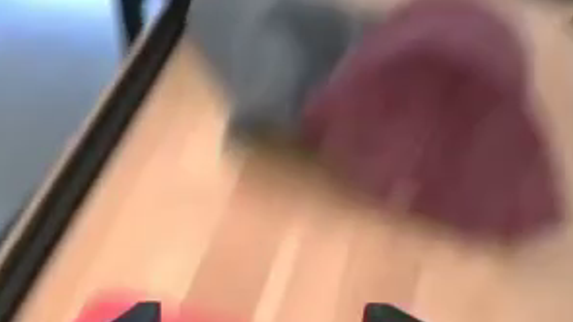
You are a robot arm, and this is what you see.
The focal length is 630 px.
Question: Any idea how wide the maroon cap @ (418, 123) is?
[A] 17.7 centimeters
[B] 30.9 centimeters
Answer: [A]

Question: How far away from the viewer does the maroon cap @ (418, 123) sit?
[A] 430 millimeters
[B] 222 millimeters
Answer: [A]

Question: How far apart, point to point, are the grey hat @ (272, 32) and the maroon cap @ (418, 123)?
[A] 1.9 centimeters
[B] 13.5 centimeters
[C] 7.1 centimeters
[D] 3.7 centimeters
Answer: [B]

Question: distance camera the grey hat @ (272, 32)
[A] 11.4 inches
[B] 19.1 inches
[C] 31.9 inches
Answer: [B]

